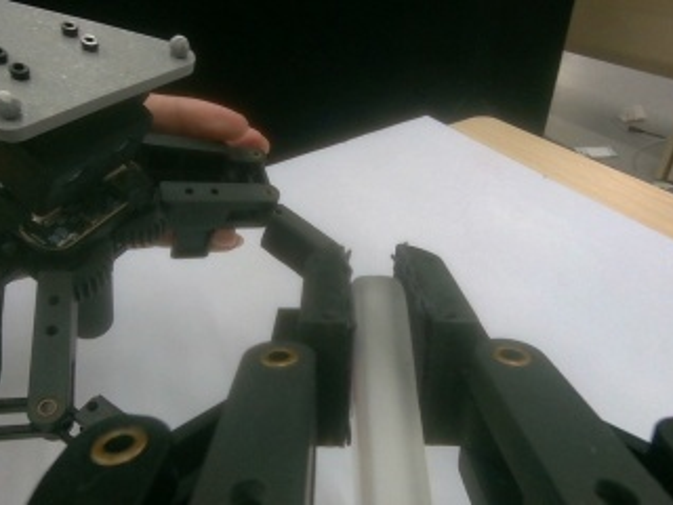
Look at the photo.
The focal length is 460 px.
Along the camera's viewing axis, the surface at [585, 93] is 224.0 centimeters out.
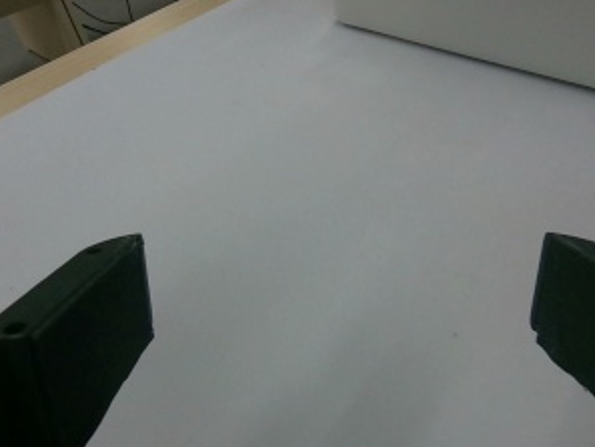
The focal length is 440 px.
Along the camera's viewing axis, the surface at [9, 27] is 208.2 centimeters out.
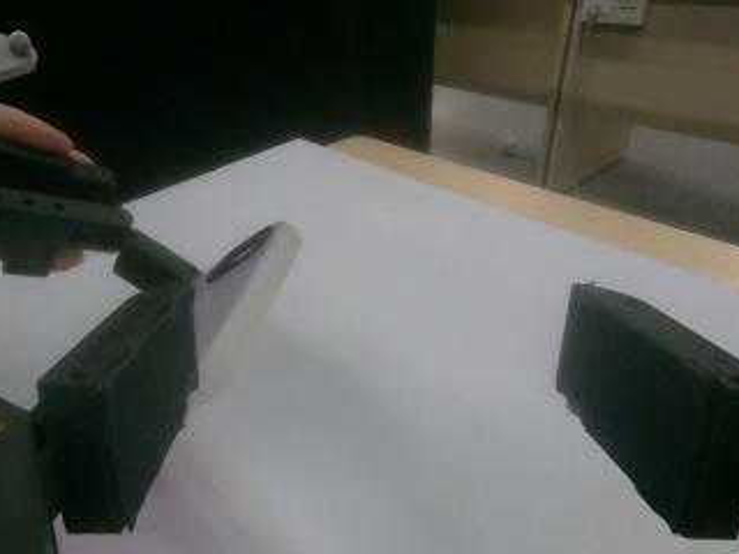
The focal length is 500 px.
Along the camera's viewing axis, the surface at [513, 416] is 26.5 centimeters out.
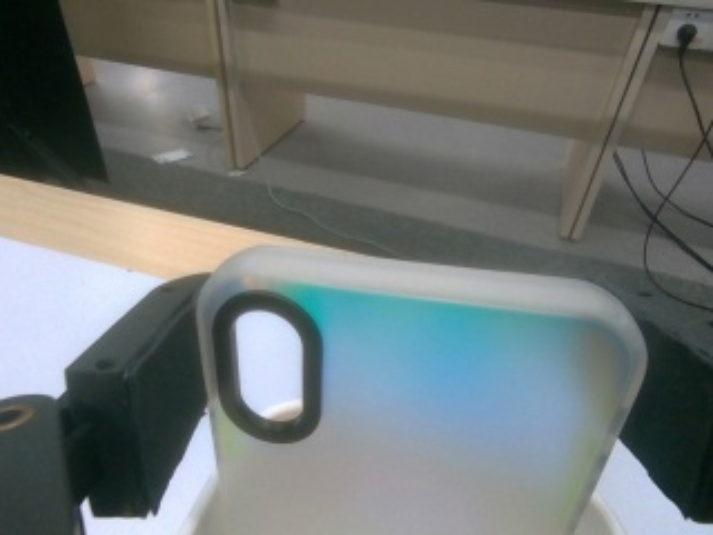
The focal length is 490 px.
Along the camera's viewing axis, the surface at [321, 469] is 8.9 centimeters out.
